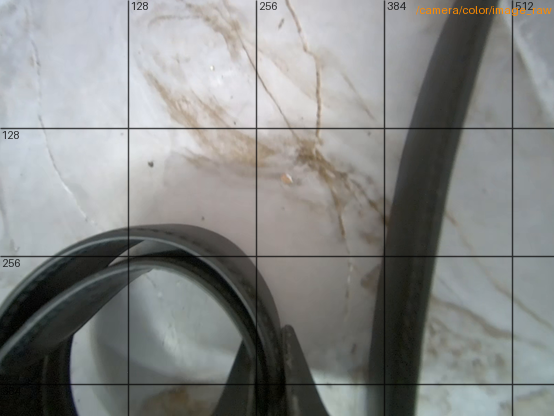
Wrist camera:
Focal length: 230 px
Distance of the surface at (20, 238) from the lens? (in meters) 0.115 m
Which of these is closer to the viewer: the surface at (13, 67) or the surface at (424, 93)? The surface at (424, 93)
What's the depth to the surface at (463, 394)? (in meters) 0.096 m
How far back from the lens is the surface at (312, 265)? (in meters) 0.102 m
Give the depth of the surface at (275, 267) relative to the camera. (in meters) 0.103 m
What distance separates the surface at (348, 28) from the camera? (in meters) 0.101 m
